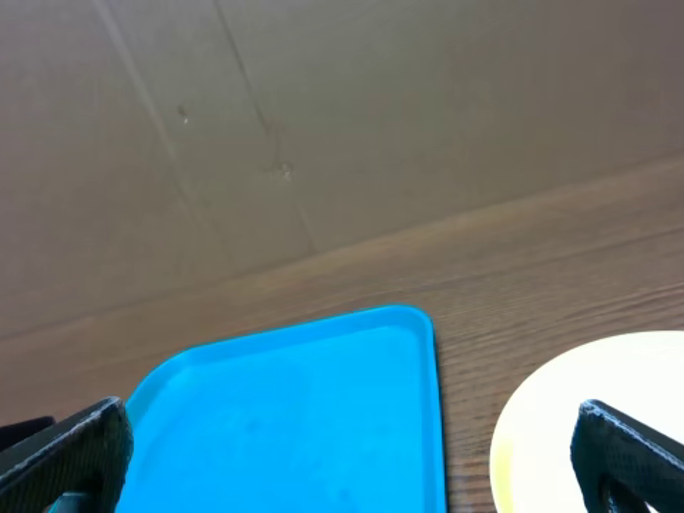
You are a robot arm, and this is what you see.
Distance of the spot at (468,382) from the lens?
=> 33.8 centimeters
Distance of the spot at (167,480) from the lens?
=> 35.2 centimeters
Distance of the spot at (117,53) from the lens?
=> 57.1 centimeters
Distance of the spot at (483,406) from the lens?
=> 31.3 centimeters
